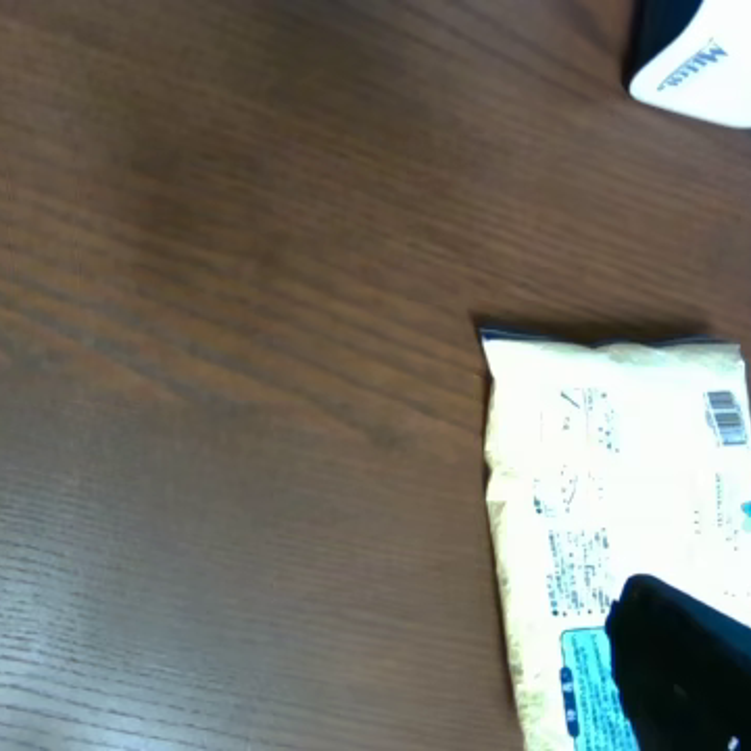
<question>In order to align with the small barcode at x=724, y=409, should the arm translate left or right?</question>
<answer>right</answer>
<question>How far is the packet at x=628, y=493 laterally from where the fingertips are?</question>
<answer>15.6 centimetres right</answer>
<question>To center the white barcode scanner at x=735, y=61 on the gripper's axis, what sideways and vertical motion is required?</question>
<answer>20.7 centimetres right, 6.7 centimetres up</answer>
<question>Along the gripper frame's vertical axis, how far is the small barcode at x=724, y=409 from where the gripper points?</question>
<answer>7.2 centimetres down</answer>
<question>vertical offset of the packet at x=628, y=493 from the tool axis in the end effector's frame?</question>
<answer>10.6 centimetres down</answer>
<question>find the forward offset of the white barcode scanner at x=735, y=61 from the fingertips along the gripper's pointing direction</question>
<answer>26.6 centimetres</answer>
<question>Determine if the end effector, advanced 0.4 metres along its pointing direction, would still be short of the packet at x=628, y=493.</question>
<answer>no</answer>
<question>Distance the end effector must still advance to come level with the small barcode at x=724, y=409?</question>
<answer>19.1 centimetres</answer>
